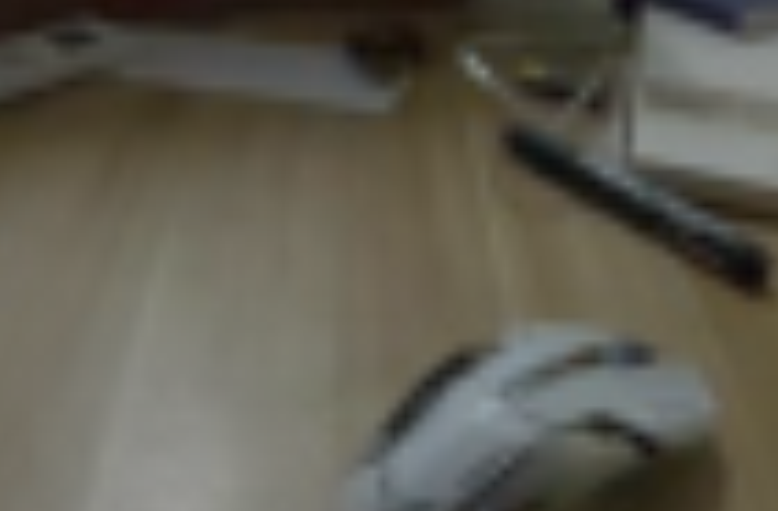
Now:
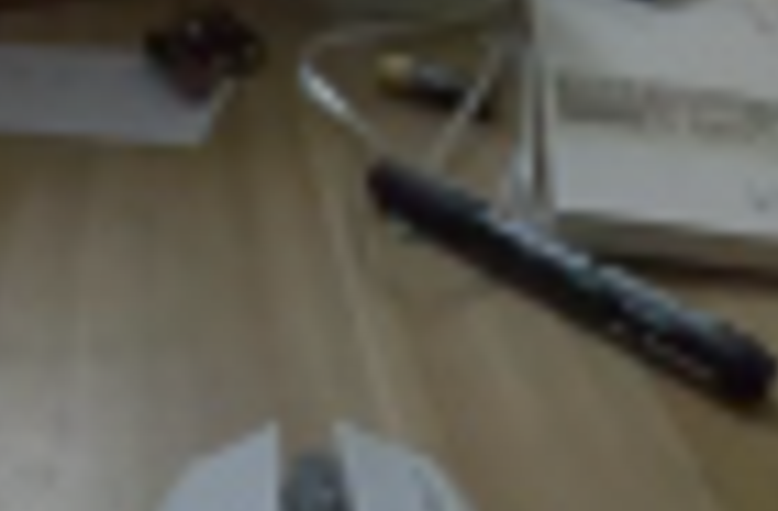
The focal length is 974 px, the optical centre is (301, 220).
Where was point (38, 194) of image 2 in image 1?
[268, 133]
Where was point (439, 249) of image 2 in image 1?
[549, 181]
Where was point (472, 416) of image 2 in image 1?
[559, 276]
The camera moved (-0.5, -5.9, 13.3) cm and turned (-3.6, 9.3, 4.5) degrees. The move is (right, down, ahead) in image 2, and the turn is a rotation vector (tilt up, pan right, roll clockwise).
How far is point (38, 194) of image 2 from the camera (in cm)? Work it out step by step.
In image 1: (268, 133)
Lens distortion: small
Without the rotation = (268, 133) rotated by (3.6, -9.3, -4.5) degrees = (97, 78)
Shift in y = 78 - 194 = -116 px
Pixels from centre = 78 - 220 = -142 px
Depth = (focal length * move down - pixels from centre * move ahead) / shift = (974 * (-5.9) - (-142) * 13.3) / (-116) = (-5746.6 - (-1888.6)) / (-116) = -3858 / (-116) = 33.3 cm
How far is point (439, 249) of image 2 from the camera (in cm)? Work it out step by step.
In image 1: (549, 181)
Lens distortion: small
Without the rotation = (549, 181) rotated by (3.6, -9.3, -4.5) degrees = (381, 108)
Shift in y = 108 - 249 = -141 px
Pixels from centre = 108 - 220 = -112 px
Depth = (focal length * move down - pixels from centre * move ahead) / shift = (974 * (-5.9) - (-112) * 13.3) / (-141) = (-5746.6 - (-1489.6)) / (-141) = -4257 / (-141) = 30.2 cm
